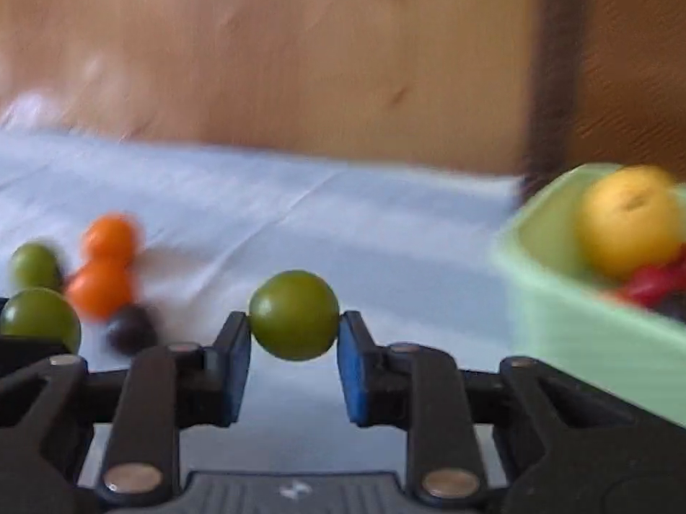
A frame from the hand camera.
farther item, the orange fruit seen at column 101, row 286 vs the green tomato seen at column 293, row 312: the orange fruit
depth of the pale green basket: 5.8 inches
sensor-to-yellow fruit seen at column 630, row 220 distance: 9.3 inches
